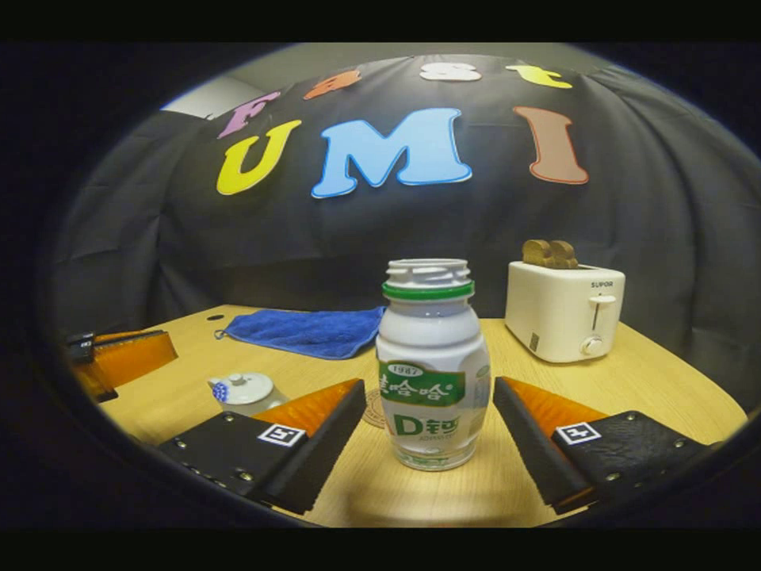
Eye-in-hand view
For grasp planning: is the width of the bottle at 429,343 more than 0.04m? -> yep
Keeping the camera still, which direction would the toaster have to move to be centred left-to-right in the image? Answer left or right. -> left
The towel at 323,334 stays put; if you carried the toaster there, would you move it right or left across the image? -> left
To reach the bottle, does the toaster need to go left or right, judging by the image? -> left
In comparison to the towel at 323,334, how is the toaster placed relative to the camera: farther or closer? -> closer
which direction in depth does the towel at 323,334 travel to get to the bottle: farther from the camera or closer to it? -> closer
